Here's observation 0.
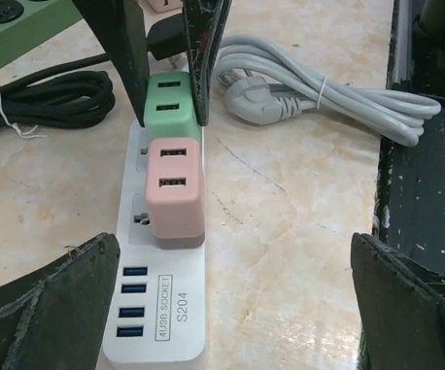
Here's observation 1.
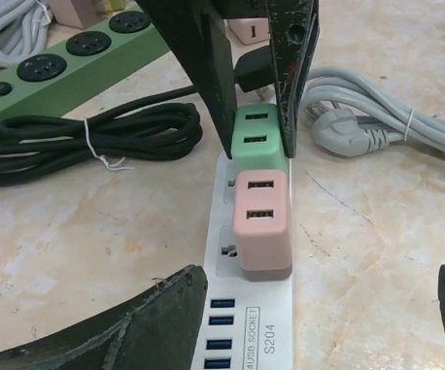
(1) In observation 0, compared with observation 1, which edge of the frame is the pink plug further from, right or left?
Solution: Right
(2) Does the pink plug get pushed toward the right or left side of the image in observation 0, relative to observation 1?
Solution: Left
